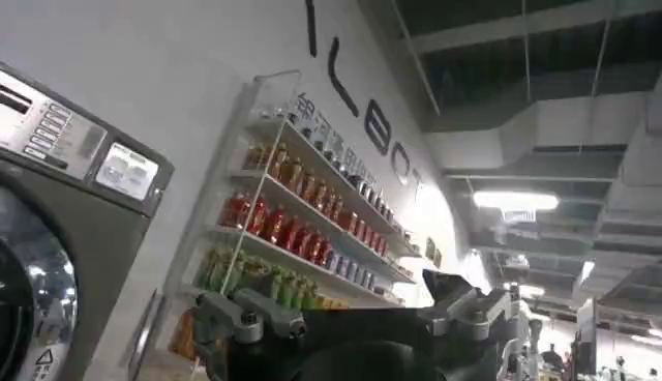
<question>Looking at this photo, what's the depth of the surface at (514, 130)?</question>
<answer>168.5 inches</answer>
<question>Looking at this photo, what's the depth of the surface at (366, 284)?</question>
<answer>122.1 inches</answer>
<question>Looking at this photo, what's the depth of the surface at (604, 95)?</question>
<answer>140.2 inches</answer>
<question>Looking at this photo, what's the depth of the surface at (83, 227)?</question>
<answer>24.5 inches</answer>
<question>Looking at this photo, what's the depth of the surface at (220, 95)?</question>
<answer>75.5 inches</answer>
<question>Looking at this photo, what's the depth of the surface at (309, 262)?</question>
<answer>84.2 inches</answer>
